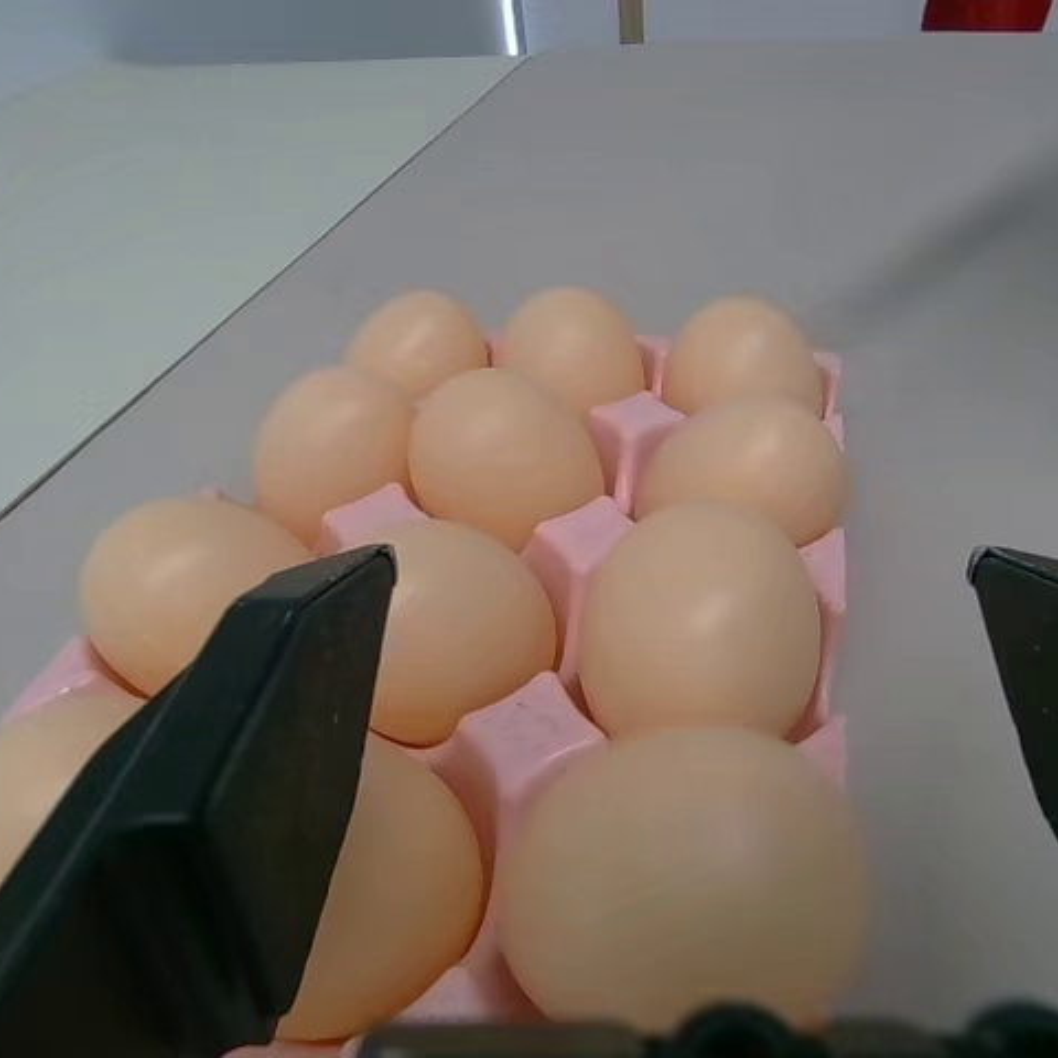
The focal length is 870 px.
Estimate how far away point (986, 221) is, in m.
0.343
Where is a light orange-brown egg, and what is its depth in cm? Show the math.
Pixel: (682, 876)
Edge pixels: (496, 888), (862, 871)
Size in pixels = sqrt((862 - 496)^2 + (888 - 871)^2) = 366 px
True size: about 4.5 cm
Depth = focal length * true size / size in pixels = 870 * 4.5 / 366 = 10.7 cm
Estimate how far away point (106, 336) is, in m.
0.316
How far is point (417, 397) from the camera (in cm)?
21.1
